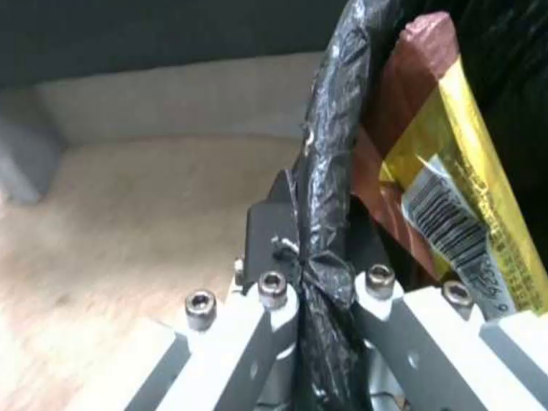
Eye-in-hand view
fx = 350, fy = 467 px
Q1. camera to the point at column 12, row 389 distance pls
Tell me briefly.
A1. It's roughly 432 millimetres from the lens.

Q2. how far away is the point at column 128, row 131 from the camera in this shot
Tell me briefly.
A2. Its depth is about 638 millimetres.

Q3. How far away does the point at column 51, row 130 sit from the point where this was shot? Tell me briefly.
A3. Depth: 633 millimetres.

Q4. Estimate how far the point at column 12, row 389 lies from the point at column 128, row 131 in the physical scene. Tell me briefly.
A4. Around 356 millimetres, point to point.

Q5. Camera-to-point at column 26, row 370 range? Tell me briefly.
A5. 444 millimetres, roughly.

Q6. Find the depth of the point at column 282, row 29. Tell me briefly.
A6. Roughly 410 millimetres from the viewpoint.

